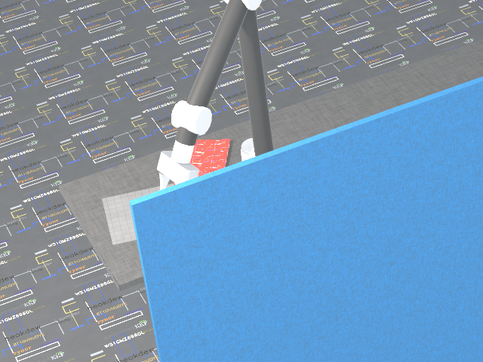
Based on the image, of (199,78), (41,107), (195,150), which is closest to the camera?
(199,78)

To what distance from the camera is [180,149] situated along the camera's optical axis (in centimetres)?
428.4

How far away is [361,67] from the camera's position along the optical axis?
6585 mm

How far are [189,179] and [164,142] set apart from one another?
2.042m

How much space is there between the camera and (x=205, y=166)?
5047 mm

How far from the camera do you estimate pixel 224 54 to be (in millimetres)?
4312

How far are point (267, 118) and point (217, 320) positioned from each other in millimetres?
649

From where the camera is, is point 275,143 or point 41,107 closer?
point 275,143

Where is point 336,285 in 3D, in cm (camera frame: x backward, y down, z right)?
(-449.1, 29.8, 27.2)

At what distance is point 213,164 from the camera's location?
5049 mm

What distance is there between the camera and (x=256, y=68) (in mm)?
4512

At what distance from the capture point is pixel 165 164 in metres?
4.333

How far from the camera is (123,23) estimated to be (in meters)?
7.061

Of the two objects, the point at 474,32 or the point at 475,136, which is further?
the point at 474,32

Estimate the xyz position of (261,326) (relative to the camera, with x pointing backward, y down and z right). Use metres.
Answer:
(-4.455, 0.413, 0.057)

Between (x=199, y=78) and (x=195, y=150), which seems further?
(x=195, y=150)

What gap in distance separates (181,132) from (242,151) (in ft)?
2.300

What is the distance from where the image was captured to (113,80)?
6.703 metres

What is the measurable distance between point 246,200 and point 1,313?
171.5 cm

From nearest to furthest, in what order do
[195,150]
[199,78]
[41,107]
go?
[199,78]
[195,150]
[41,107]

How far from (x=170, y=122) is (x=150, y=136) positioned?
11.7 cm

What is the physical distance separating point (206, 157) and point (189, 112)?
0.849 m

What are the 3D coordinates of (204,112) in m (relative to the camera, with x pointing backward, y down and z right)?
(-4.249, -0.184, -0.101)
